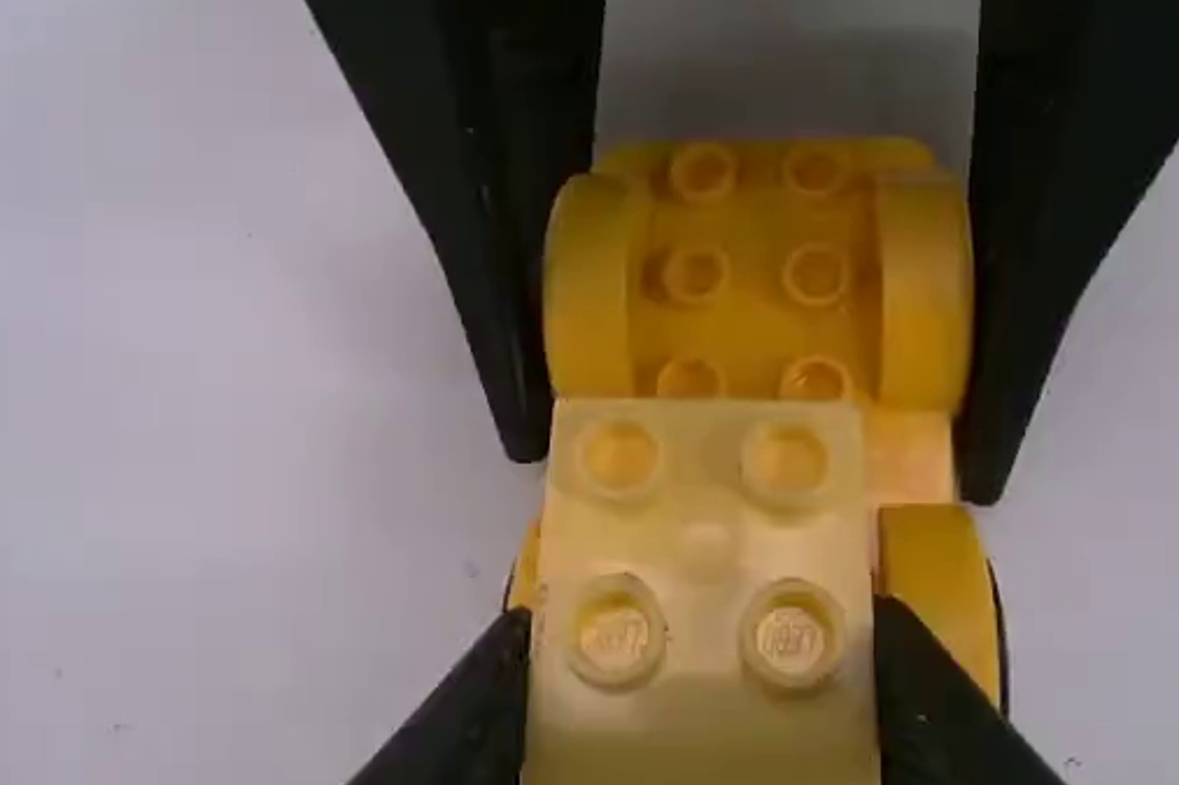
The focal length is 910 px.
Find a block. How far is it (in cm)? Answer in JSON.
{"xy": [704, 709], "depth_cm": 8.1}
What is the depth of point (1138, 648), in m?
0.125
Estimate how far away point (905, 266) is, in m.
0.107
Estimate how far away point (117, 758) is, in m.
0.133
